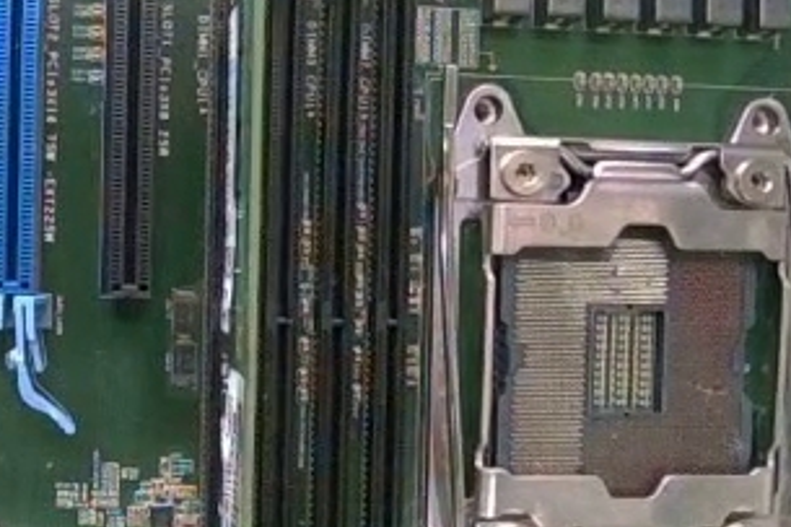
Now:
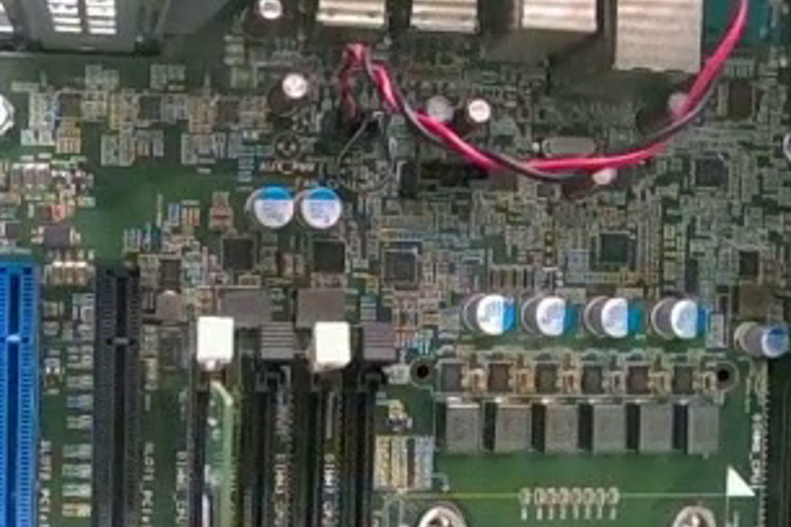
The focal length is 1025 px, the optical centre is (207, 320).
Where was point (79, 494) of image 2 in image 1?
[90, 58]
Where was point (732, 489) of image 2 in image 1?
out of view
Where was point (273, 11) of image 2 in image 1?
out of view
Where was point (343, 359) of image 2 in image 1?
out of view
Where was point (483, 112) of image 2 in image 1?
out of view
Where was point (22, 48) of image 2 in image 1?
out of view
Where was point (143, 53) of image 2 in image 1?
out of view
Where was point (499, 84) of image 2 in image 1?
out of view
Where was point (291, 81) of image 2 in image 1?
out of view
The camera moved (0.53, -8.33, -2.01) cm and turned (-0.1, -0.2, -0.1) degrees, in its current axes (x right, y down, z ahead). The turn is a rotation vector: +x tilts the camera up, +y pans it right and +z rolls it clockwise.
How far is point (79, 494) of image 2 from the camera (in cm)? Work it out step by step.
Same point in image 1: (90, 58)
Lens distortion: small
Corrected for the turn = (90, 58) rotated by (0.1, 0.2, 0.1) degrees = (94, 56)
Disparity in y = 56 - 494 = -438 px
Pixels from centre = 56 - 320 = -264 px
Depth = (focal length * move down - pixels from centre * move ahead) / disparity = (1025 * (-8.33) - (-264) * (-2.01)) / (-438) = (-8538.25 - 530.64) / (-438) = -9068.89 / (-438) = 20.7 cm
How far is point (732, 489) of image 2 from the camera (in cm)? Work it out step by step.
Same point in image 1: out of view, so can't triangulate
Estimated depth ~ 21.9 cm
